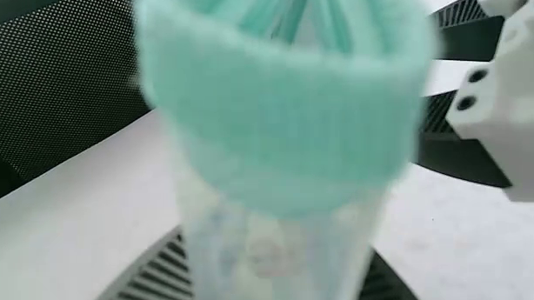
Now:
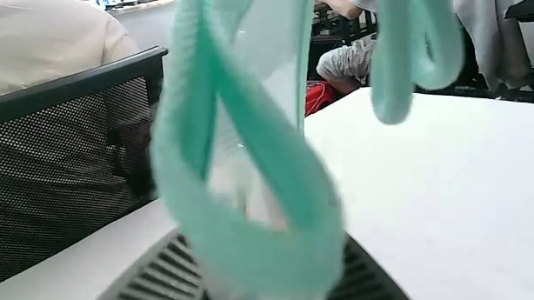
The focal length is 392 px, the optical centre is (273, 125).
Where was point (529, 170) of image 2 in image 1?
out of view
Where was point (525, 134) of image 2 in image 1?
out of view
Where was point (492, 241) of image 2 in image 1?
out of view
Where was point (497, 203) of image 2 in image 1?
out of view
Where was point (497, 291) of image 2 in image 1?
out of view
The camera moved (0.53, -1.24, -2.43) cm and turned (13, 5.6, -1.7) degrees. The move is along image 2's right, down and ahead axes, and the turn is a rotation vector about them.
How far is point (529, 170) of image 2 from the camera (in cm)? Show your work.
Same point in image 1: out of view, so can't triangulate
Depth by eye ≈ 35.9 cm
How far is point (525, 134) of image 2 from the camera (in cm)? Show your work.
Same point in image 1: out of view, so can't triangulate
Depth by eye ≈ 41.0 cm
